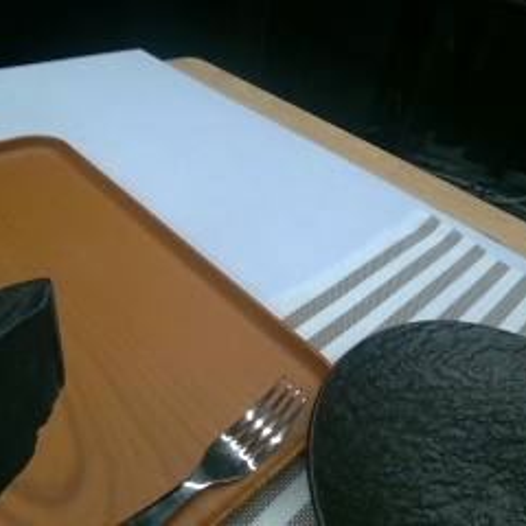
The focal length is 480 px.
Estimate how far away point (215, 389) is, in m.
0.271
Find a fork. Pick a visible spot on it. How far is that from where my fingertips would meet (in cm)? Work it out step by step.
Where the fingertips would meet: pixel (288, 290), depth ≈ 11.2 cm
Fork: pixel (246, 443), depth ≈ 24.5 cm
Forward = object depth − fingertip depth = 24.5 − 11.2 = 13.3 cm
Right of the fingertips ≈ -1.1 cm
Down from the fingertips ≈ 8.7 cm
Straight-line distance = √(forward² + right² + down²) = √(13.3² + (-1.1)² + 8.7²) = 15.9 cm
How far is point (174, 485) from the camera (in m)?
0.226
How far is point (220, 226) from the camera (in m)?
0.392
